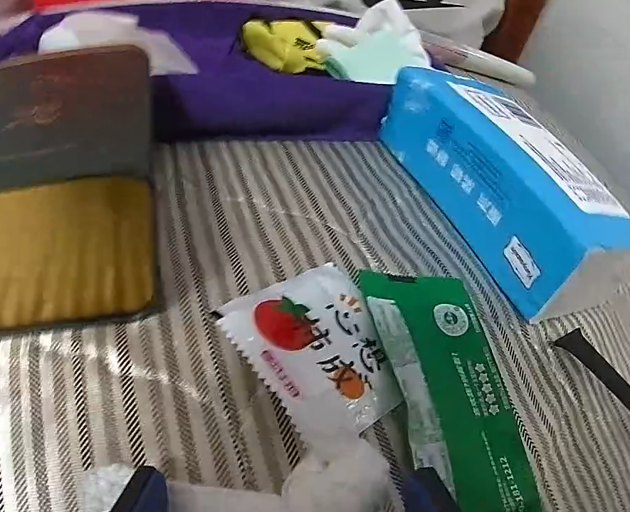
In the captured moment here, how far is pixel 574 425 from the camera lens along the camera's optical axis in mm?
164

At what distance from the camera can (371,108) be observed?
263mm

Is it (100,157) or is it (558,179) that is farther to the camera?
(558,179)

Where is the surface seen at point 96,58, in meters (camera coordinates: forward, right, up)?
(0.159, -0.090, 0.091)

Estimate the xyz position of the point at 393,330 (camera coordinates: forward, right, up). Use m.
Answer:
(0.164, 0.030, -0.028)

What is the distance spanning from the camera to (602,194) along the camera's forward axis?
0.201 metres

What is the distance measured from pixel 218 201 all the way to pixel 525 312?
0.505ft

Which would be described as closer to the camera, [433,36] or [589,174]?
[589,174]

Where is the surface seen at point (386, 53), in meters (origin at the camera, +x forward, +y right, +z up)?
(0.310, 0.056, 0.159)

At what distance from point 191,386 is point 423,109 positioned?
0.630ft

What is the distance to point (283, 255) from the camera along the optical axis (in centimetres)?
18.5

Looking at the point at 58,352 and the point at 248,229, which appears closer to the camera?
the point at 58,352

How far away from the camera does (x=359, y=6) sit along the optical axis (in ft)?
1.481

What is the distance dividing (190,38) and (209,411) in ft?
1.122

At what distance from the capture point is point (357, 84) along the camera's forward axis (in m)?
0.251

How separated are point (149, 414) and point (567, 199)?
19.0cm

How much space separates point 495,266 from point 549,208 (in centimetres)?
4.7

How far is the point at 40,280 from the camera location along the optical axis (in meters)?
0.116

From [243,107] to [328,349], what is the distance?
14.7 cm

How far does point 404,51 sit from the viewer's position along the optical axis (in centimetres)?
30.8

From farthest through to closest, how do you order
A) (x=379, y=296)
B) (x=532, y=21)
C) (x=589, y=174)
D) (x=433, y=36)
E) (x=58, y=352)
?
(x=532, y=21)
(x=433, y=36)
(x=589, y=174)
(x=379, y=296)
(x=58, y=352)

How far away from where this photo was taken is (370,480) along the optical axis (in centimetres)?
11.2

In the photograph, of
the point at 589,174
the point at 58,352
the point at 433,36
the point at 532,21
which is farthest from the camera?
the point at 532,21
